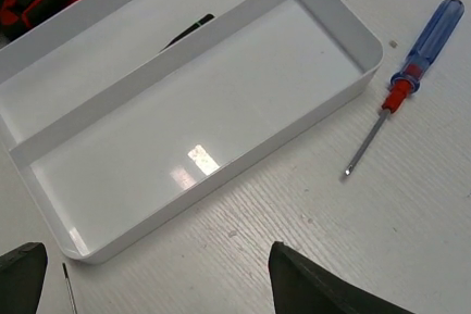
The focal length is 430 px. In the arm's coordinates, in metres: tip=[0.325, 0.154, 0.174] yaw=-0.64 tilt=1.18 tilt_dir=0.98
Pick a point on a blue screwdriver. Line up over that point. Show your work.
Blue screwdriver: at (443, 22)
Where the gripper would land: (190, 295)
Gap right in the picture: about 0.193 m
Gap up in the picture: about 0.198 m
Picture right, in the arm's axes = (cos(yaw), sin(yaw)) = (cos(-0.64), sin(-0.64)) = (0.802, -0.597)
Picture up, in the arm's axes = (-sin(yaw), cos(yaw)) = (0.597, 0.802)
Move = gap right * picture right + gap up * picture up = 0.193 * (0.802, -0.597) + 0.198 * (0.597, 0.802) = (0.273, 0.044) m
Target = tip + move = (0.325, 0.154) + (0.273, 0.044) = (0.598, 0.198) m
Distance to move = sqrt(0.273^2 + 0.044^2) = 0.277 m
Lined up before moving (within 0.02 m)? 0.277 >= 0.02, so no
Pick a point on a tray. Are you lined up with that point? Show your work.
Tray: at (120, 130)
Where the gripper would land: (190, 295)
Gap right in the picture: about -0.055 m
Gap up in the picture: about 0.127 m
Picture right, in the arm's axes = (cos(yaw), sin(yaw)) = (cos(-0.64), sin(-0.64)) = (0.802, -0.597)
Picture up, in the arm's axes = (-sin(yaw), cos(yaw)) = (0.597, 0.802)
Move = gap right * picture right + gap up * picture up = -0.055 * (0.802, -0.597) + 0.127 * (0.597, 0.802) = (0.032, 0.135) m
Target = tip + move = (0.325, 0.154) + (0.032, 0.135) = (0.357, 0.289) m
Distance to move = sqrt(0.032^2 + 0.135^2) = 0.139 m
Lined up (within 0.02 m)? 0.139 >= 0.02, so no
